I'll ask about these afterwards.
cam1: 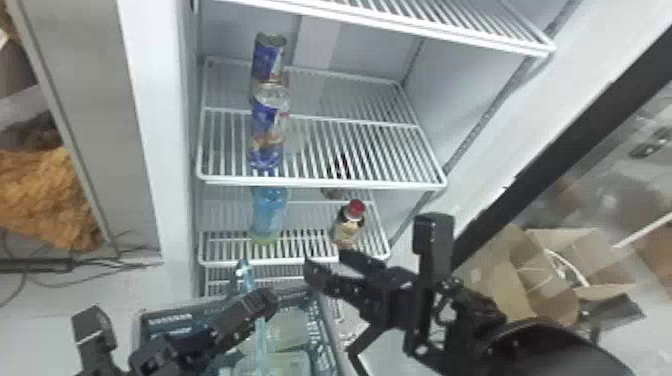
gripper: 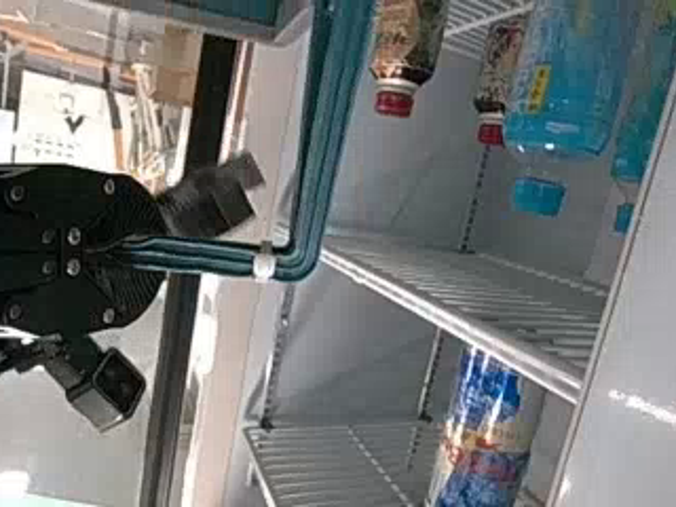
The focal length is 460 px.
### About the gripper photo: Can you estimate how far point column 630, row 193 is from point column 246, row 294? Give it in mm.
About 429 millimeters

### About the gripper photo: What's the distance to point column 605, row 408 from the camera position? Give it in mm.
About 143 millimeters

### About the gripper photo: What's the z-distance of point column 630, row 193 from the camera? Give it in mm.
About 394 millimeters

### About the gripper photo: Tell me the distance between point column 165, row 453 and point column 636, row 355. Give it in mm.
About 609 millimeters

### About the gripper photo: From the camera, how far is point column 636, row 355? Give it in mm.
About 136 millimeters

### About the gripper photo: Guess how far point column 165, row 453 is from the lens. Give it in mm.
About 598 millimeters

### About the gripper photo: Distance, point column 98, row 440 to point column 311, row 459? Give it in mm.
About 305 millimeters

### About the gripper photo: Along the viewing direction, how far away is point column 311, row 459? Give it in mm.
About 594 millimeters

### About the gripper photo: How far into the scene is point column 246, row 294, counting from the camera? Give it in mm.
About 596 millimeters

